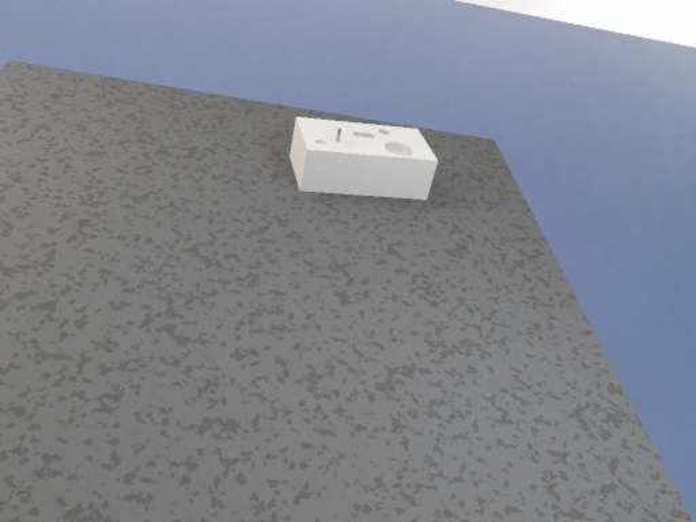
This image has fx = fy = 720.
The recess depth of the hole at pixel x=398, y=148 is 11 mm.
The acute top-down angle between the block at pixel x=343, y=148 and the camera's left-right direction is 12°.
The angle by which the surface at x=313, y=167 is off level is 90°.
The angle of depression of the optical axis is 33°.
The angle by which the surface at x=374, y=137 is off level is 2°.
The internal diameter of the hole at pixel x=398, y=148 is 41 mm.
